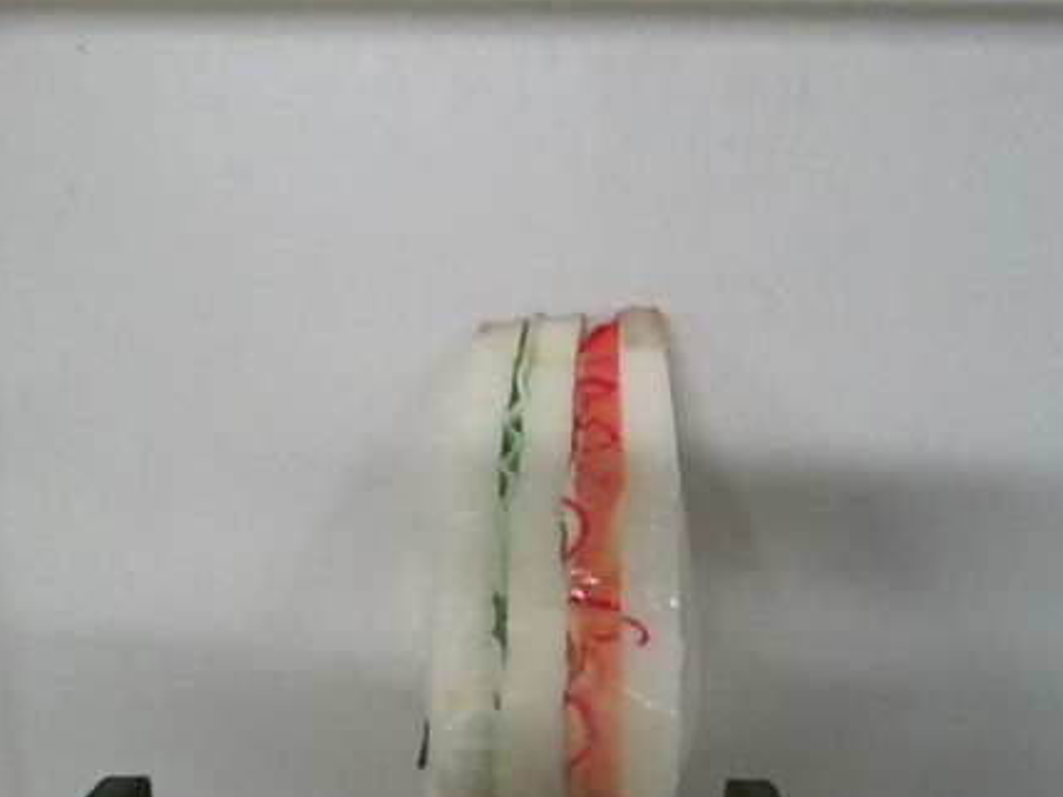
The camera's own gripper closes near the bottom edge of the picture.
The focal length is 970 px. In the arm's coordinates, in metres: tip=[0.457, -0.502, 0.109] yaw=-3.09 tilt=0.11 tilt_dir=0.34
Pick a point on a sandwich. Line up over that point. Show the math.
Sandwich: at (557, 621)
Spot straight below the gripper: (455, 768)
Offset right in the picture ≈ 0.017 m
Offset up in the picture ≈ 0.020 m
Picture right, in the arm's axes = (cos(yaw), sin(yaw)) = (cos(-3.09), sin(-3.09)) = (-0.999, -0.052)
Picture up, in the arm's axes = (-sin(yaw), cos(yaw)) = (0.052, -0.999)
Move = offset right × picture right + offset up × picture up = 0.017 × (-0.999, -0.052) + 0.020 × (0.052, -0.999) = (-0.016, -0.021) m
Goal = tip + move = (0.457, -0.502) + (-0.016, -0.021) = (0.441, -0.523) m
Distance to move = √((-0.016)² + (-0.021)²) = 0.026 m
Lined up before moving (within 0.02 m)? 0.026 ≥ 0.02, so no
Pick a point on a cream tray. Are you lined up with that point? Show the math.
Cream tray: at (165, 373)
Spot straight below the gripper: (455, 768)
Offset right in the picture ≈ -0.091 m
Offset up in the picture ≈ 0.063 m
Picture right, in the arm's axes = (cos(yaw), sin(yaw)) = (cos(-3.09), sin(-3.09)) = (-0.999, -0.052)
Picture up, in the arm's axes = (-sin(yaw), cos(yaw)) = (0.052, -0.999)
Move = offset right × picture right + offset up × picture up = -0.091 × (-0.999, -0.052) + 0.063 × (0.052, -0.999) = (0.094, -0.058) m
Goal = tip + move = (0.457, -0.502) + (0.094, -0.058) = (0.551, -0.560) m
Distance to move = √(0.094² + (-0.058)²) = 0.110 m
Lined up (within 0.02 m)? 0.110 ≥ 0.02, so no
